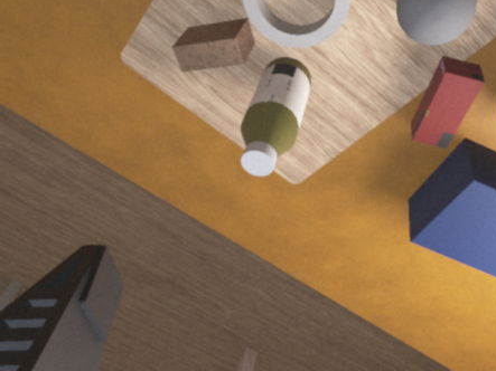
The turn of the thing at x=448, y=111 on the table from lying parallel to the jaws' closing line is 79°.
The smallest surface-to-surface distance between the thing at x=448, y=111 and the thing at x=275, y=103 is 4.8 in.
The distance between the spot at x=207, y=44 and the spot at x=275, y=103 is 3.7 in.
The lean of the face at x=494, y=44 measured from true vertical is 89°.
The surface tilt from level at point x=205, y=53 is 0°.
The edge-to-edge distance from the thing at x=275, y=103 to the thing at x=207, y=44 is 1.1 in.
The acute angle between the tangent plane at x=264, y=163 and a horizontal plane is 1°.
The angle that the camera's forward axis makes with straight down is 47°.
